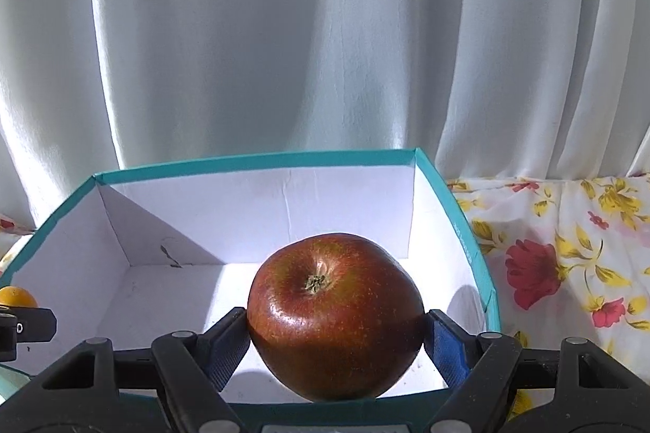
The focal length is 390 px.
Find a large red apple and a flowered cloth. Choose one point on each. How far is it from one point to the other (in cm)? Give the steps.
Large red apple: at (334, 309), depth ≈ 11.7 cm
Flowered cloth: at (623, 264), depth ≈ 30.9 cm
Difference across the image ≈ 28.6 cm
Depth difference = 30.9 − 11.7 = 19.2 cm
Distance = √(difference across the image² + depth difference²) = √(28.6² + 19.2²) = 34.4 cm
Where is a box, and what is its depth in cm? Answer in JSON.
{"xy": [147, 252], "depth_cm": 35.2}
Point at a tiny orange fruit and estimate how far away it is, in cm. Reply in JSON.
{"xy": [12, 295], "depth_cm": 15.5}
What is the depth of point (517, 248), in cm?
34.5
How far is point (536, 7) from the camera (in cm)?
30.8
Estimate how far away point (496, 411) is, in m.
0.062
